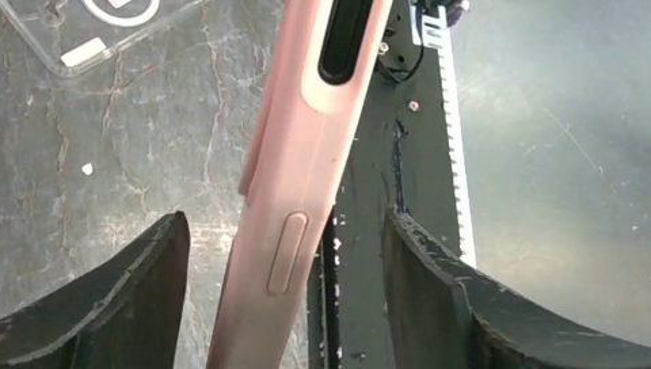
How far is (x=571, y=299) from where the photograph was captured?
0.520 metres

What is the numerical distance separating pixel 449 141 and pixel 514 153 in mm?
73

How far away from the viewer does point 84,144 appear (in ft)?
1.181

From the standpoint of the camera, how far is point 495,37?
568 mm

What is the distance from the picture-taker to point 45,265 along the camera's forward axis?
0.332 meters

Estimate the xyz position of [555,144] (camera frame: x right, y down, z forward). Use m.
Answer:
(0.216, -0.039, 0.565)

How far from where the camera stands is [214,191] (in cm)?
39.3

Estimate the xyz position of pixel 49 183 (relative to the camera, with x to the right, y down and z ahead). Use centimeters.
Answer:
(-16.7, 0.0, 34.4)

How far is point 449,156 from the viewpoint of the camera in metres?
0.496

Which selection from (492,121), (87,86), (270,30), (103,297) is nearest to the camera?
(103,297)

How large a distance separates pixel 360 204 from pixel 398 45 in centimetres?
14.5

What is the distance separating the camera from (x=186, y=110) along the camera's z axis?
0.398m

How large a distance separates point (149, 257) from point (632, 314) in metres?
0.548

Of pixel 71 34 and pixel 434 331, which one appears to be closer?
pixel 434 331

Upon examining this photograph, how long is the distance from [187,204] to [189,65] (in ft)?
0.330

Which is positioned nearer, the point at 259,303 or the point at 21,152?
the point at 259,303

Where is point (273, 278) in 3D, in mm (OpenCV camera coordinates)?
(-9, 16, 102)

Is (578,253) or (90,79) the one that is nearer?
(90,79)

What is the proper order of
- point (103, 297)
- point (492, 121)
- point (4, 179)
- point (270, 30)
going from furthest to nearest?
point (492, 121) → point (270, 30) → point (4, 179) → point (103, 297)

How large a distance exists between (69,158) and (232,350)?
283 mm

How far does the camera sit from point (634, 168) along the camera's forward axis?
0.610 meters

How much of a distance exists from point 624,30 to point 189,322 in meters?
0.585

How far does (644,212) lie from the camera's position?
59.8 cm
